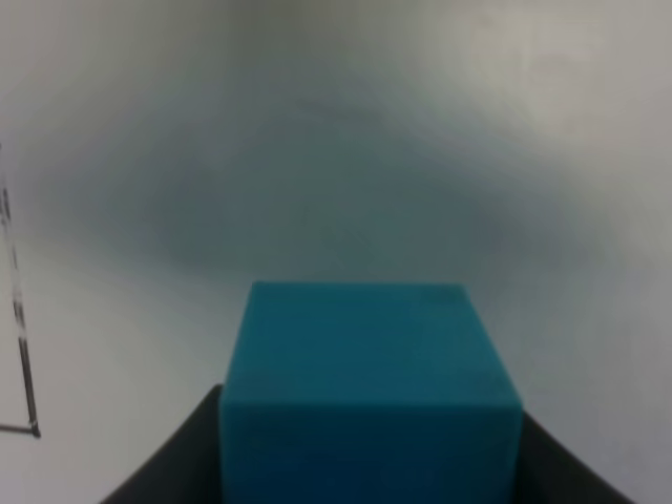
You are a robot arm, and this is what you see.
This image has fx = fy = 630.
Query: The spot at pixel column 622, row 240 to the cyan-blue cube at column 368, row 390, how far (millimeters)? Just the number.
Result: 87
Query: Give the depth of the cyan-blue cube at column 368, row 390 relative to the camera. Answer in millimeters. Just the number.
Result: 89
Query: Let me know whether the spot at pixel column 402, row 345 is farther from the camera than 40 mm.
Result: yes
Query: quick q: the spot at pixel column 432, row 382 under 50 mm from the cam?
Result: no
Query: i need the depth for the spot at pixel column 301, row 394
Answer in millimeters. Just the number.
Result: 87
